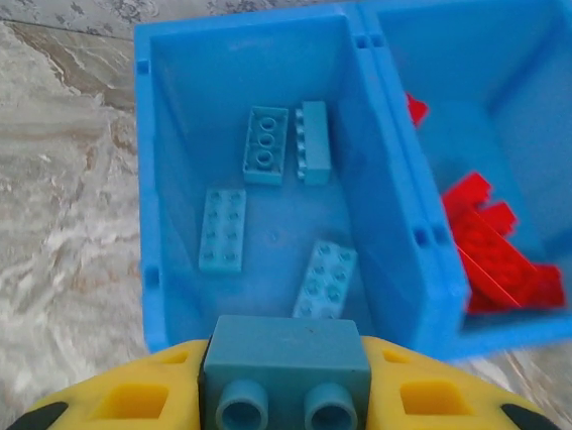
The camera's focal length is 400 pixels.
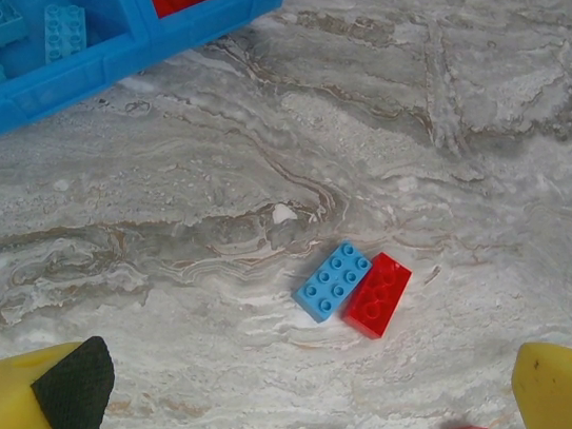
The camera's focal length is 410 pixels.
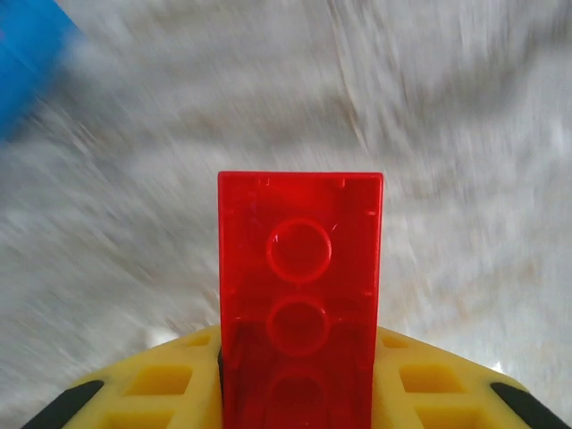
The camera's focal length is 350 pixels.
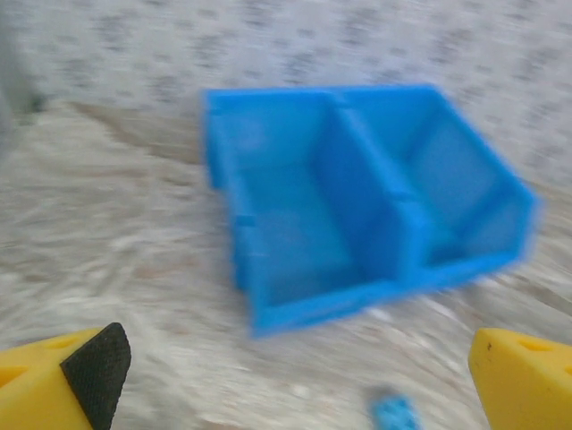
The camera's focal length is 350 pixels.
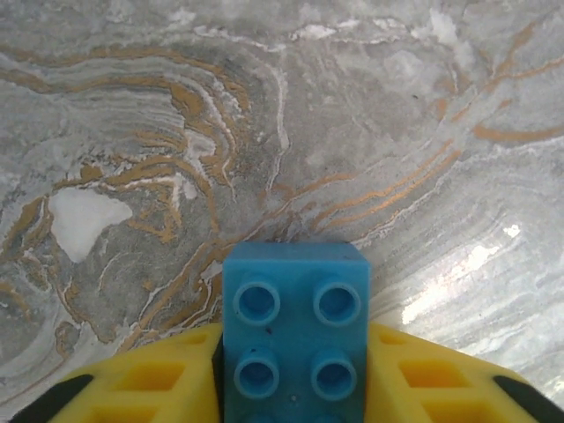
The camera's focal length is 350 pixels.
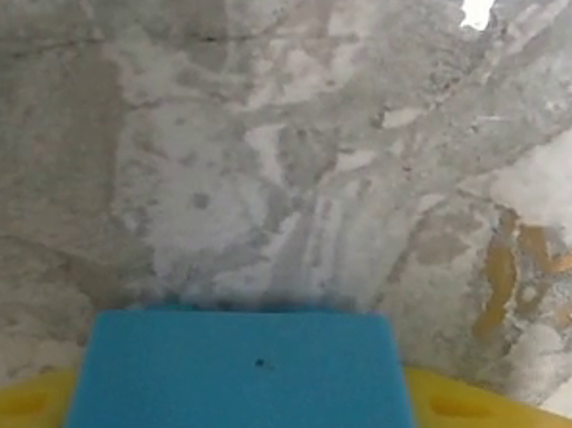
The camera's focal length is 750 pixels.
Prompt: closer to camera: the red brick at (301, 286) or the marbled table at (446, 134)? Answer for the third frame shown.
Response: the red brick

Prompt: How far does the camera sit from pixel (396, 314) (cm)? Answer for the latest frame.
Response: 8.9cm

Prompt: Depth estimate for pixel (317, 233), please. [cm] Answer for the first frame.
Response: 32.1cm

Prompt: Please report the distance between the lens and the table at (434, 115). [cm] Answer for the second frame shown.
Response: 44.8cm

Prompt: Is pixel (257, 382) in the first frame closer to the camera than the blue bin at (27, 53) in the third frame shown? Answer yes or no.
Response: yes

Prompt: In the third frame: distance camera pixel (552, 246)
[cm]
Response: 22.6cm

